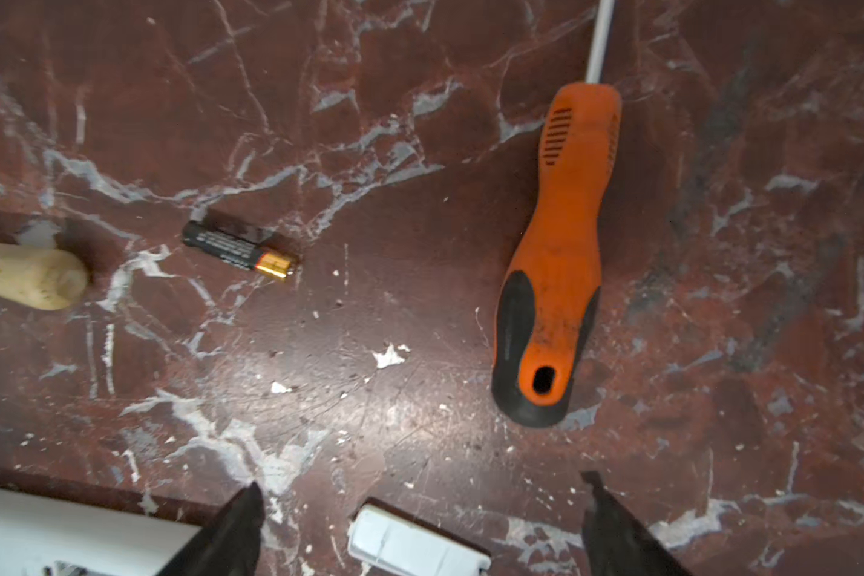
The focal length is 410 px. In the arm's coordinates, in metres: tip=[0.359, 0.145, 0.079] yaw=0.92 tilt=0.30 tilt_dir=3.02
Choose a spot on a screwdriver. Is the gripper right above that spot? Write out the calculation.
Screwdriver: pixel (546, 310)
Going straight down, the gripper lands at: (440, 371)
Error right in the image ≈ 0.035 m
Error up in the image ≈ 0.034 m
Image right, in the arm's axes = (cos(yaw), sin(yaw)) = (cos(0.92), sin(0.92)) = (0.606, 0.796)
Image up, in the arm's axes = (-sin(yaw), cos(yaw)) = (-0.796, 0.606)
Move = error right * image right + error up * image up = 0.035 * (0.606, 0.796) + 0.034 * (-0.796, 0.606) = (-0.006, 0.048) m
New position = tip + move = (0.359, 0.145) + (-0.006, 0.048) = (0.353, 0.193) m
Length of the move = sqrt((-0.006)^2 + 0.048^2) = 0.048 m
Lined up (within 0.02 m)? 0.048 >= 0.02, so no
